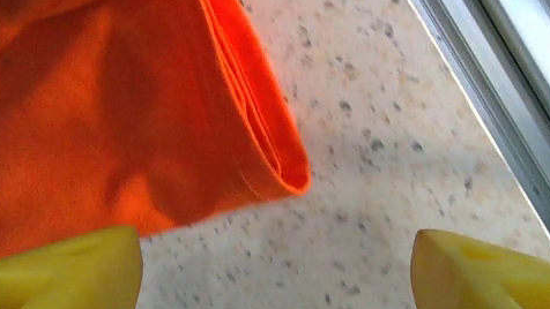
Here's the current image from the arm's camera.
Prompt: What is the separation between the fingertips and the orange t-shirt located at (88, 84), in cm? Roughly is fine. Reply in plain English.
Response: The gap between the jaw tips and the orange t-shirt located at (88, 84) is about 10 cm.

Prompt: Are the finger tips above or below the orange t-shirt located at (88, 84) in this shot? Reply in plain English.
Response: The finger tips appear below the orange t-shirt located at (88, 84) in the shot.

